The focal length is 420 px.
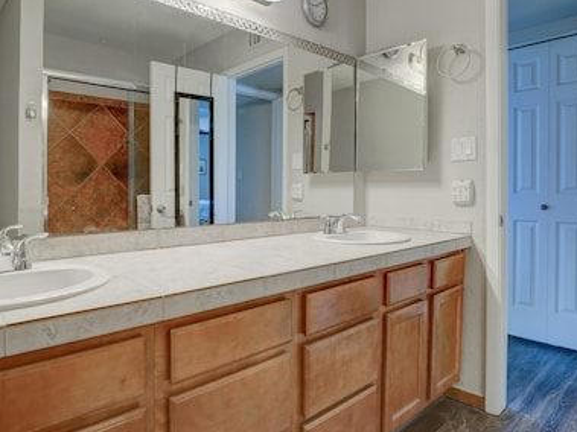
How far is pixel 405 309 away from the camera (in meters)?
1.72

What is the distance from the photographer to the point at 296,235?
2.13 m

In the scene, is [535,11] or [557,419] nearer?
[557,419]

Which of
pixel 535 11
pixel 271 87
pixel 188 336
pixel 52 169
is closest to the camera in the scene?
pixel 188 336

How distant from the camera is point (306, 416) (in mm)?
1312

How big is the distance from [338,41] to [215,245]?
1.43 meters

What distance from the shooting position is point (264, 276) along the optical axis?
113cm

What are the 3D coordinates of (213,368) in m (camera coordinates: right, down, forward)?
(-0.19, 0.38, 1.03)

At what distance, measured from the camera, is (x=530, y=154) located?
10.2ft

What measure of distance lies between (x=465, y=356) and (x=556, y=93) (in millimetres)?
1922

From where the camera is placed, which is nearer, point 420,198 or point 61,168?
point 61,168

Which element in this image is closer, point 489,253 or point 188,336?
point 188,336

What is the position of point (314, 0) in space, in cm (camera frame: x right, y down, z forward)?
(13, -114, 218)

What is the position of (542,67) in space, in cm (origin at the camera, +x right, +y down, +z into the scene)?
(171, -102, 301)

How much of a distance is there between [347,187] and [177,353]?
169cm

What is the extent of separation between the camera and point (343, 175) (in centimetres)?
244

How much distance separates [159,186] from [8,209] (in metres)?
0.52

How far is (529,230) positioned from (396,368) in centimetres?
196

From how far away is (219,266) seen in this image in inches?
48.9

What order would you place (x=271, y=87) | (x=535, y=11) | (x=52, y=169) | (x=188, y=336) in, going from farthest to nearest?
(x=535, y=11)
(x=271, y=87)
(x=52, y=169)
(x=188, y=336)

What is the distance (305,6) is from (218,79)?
0.73 metres

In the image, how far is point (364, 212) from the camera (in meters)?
2.57

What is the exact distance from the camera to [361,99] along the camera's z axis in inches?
97.4
